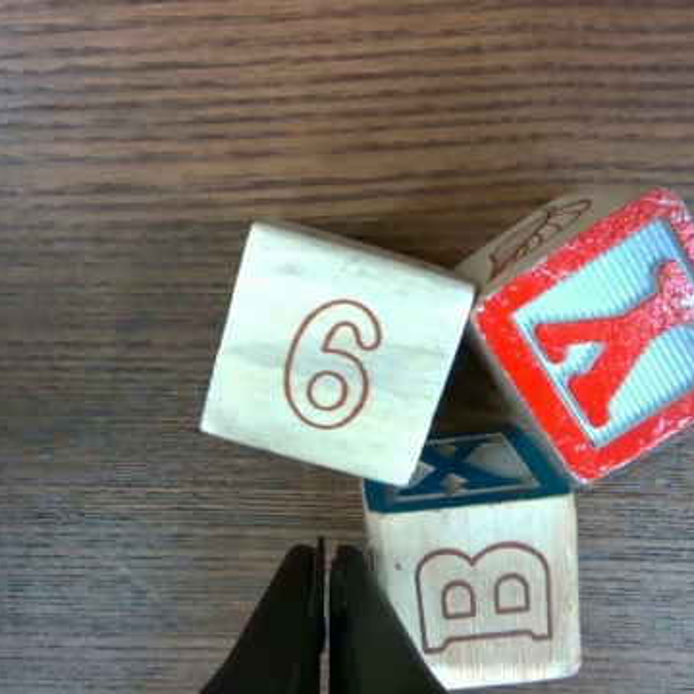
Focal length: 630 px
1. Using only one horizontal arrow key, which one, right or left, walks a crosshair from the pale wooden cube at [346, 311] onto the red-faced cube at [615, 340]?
Right
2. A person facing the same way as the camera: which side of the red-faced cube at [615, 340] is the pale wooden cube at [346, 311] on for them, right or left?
Left
